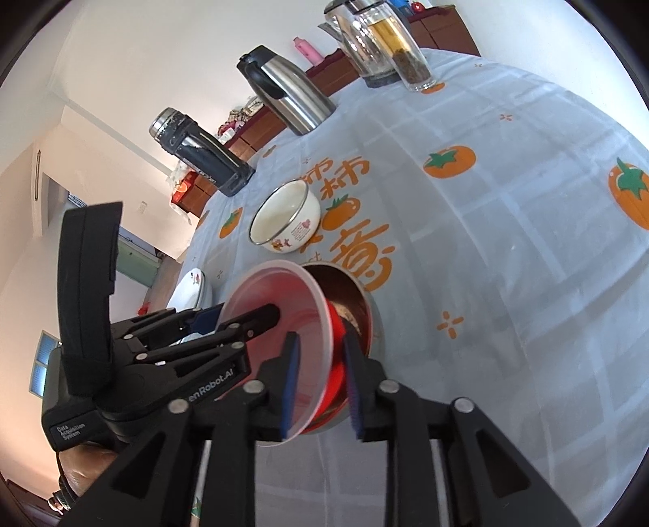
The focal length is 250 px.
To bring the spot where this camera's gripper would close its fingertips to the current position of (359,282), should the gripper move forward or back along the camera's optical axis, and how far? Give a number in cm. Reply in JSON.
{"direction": "forward", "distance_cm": 2.5}

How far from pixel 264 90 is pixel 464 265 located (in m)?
0.508

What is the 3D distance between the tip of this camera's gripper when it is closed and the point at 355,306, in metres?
0.041

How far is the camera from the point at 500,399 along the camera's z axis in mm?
110

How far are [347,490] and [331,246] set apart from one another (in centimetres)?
24.7

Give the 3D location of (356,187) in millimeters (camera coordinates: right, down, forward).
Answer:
(51, -116, 304)

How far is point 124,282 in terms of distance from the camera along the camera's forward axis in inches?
178.51

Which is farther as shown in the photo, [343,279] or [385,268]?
[385,268]

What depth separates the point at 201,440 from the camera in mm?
63

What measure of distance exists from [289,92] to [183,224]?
3535 millimetres

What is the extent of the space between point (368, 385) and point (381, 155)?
31.2 centimetres

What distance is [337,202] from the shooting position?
0.316m

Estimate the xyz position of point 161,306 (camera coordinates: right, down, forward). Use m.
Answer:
(-2.750, 0.513, 3.743)

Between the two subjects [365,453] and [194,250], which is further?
[194,250]

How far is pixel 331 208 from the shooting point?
318 millimetres

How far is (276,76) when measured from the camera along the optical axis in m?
0.409

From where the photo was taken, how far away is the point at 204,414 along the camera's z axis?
0.066 meters

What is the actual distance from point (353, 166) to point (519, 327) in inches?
11.68

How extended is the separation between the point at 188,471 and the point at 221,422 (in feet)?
0.067

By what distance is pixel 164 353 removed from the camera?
11.0 centimetres

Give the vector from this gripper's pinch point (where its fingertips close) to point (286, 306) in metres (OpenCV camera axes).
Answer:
(-0.023, -0.016, 0.050)

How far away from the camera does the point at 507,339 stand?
0.410 feet

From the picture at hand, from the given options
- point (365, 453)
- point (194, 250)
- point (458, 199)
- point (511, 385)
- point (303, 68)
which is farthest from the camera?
point (303, 68)

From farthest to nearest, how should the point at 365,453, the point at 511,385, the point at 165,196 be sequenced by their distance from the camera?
the point at 165,196 → the point at 365,453 → the point at 511,385

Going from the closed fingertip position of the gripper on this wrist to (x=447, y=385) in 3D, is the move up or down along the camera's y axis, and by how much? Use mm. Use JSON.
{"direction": "down", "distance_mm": 36}

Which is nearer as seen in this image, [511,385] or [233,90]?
[511,385]

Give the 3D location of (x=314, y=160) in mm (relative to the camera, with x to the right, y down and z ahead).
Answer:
(-6, -219, 429)
